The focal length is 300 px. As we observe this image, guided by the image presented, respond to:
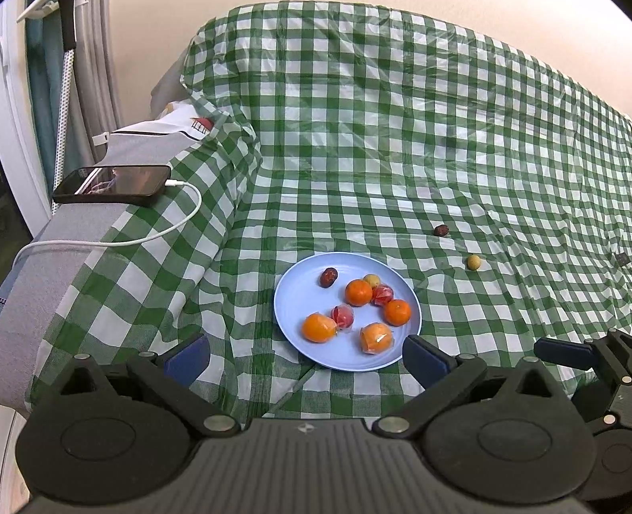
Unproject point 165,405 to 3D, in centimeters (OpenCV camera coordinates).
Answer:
(-3.9, 3.9, 6.3)

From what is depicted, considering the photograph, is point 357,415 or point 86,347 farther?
point 357,415

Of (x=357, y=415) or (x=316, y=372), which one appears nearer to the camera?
(x=357, y=415)

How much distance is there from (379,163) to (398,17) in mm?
383

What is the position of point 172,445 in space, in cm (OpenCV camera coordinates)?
(-2.9, 3.8, 4.6)

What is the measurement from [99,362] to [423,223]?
0.569m

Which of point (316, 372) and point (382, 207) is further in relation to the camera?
point (382, 207)

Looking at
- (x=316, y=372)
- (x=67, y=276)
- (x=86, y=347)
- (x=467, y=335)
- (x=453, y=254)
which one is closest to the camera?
(x=86, y=347)

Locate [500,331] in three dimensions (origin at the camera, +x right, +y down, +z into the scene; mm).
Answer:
(279, 110, 374)

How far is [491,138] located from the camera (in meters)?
0.633

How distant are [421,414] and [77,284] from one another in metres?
0.268

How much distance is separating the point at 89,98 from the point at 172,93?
30.1 centimetres

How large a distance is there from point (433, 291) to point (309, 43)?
57.8 centimetres

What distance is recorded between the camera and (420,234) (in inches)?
21.39

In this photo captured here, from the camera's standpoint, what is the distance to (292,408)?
0.951 feet

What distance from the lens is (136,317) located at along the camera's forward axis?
228 mm

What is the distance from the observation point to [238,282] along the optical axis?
41.7cm

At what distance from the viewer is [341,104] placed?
0.606m

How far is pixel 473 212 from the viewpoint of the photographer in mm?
605

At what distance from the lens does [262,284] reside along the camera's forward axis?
1.368 ft

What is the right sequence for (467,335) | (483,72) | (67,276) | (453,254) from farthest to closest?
1. (483,72)
2. (453,254)
3. (467,335)
4. (67,276)

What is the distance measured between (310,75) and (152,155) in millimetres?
398

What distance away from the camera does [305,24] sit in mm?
518
